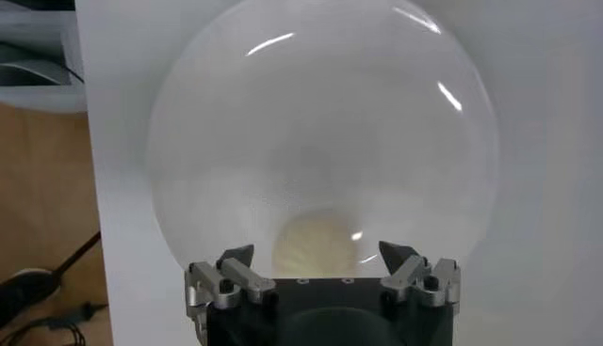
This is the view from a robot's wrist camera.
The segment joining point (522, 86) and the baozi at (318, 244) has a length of 0.255m.
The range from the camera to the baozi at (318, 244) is 0.301m.
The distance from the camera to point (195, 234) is 0.286m.
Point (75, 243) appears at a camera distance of 1.005m.
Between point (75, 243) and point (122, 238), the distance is 0.928m.
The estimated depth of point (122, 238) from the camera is 0.292m.
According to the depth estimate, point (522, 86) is 0.305m from the camera.
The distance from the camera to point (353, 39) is 0.272m.
